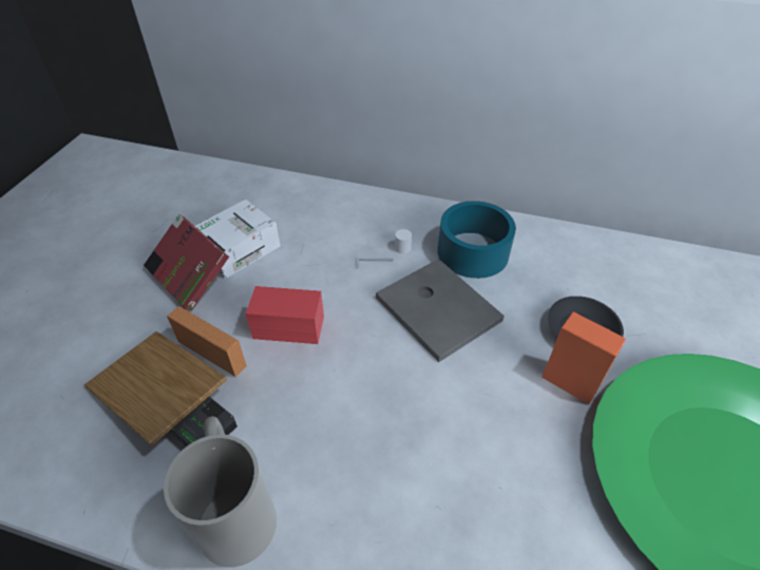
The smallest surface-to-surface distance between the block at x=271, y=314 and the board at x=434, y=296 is 0.07 m.
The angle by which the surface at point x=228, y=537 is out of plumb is 0°.
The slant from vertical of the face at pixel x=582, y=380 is 0°.
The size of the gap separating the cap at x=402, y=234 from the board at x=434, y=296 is 0.04 m.
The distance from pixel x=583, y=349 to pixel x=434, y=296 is 0.18 m.
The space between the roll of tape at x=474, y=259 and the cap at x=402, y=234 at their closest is 0.03 m.
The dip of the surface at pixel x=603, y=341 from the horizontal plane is 1°.
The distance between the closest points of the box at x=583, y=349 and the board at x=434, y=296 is 0.07 m.
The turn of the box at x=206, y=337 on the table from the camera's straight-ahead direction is 58°.
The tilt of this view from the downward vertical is 43°.
